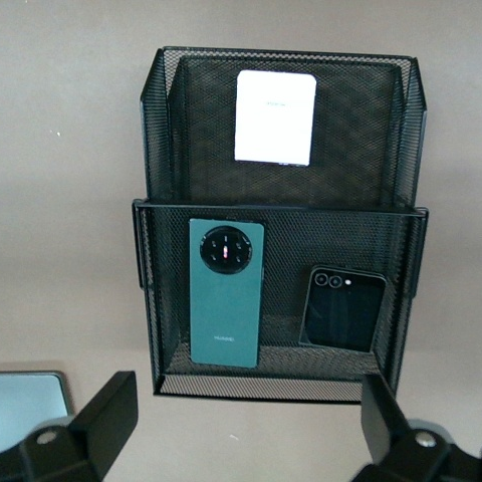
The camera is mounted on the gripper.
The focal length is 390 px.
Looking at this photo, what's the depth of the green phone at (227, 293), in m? 0.365
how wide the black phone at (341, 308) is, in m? 0.070
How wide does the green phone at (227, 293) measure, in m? 0.067
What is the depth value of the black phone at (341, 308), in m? 0.369
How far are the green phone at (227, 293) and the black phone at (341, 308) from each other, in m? 0.109
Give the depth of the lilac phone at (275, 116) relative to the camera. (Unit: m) 0.386
